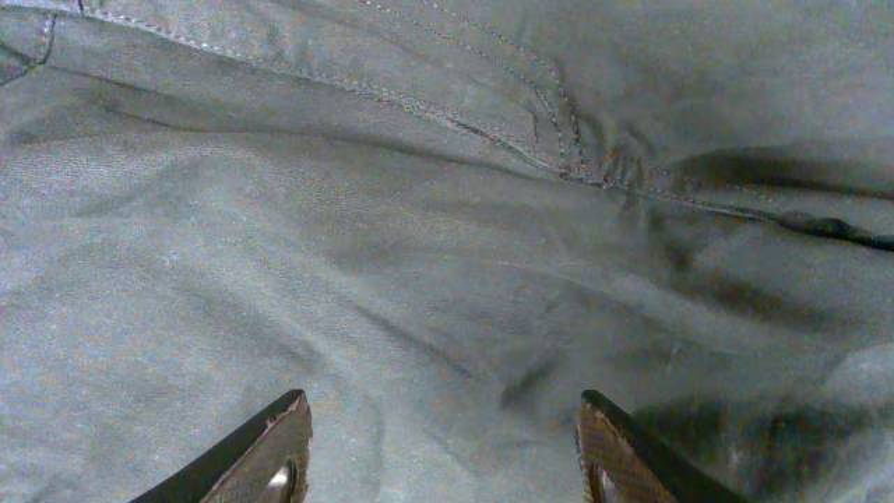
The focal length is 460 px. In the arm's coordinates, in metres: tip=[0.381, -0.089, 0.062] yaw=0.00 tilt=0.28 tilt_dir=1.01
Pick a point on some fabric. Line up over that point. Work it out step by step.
Fabric: at (449, 211)
Going straight down, the gripper lands at: (414, 300)
Offset right in the image ≈ 0.012 m
Offset up in the image ≈ 0.032 m
Image right, in the arm's axes = (cos(yaw), sin(yaw)) = (cos(0.00), sin(0.00)) = (1.000, 0.000)
Image up, in the arm's axes = (-sin(yaw), cos(yaw)) = (0.000, 1.000)
Move = offset right * image right + offset up * image up = 0.012 * (1.000, 0.000) + 0.032 * (0.000, 1.000) = (0.012, 0.032) m
Target = tip + move = (0.381, -0.089) + (0.012, 0.032) = (0.393, -0.057) m
Distance to move = sqrt(0.012^2 + 0.032^2) = 0.034 m
Lined up already (within 0.02 m)? 0.034 >= 0.02, so no
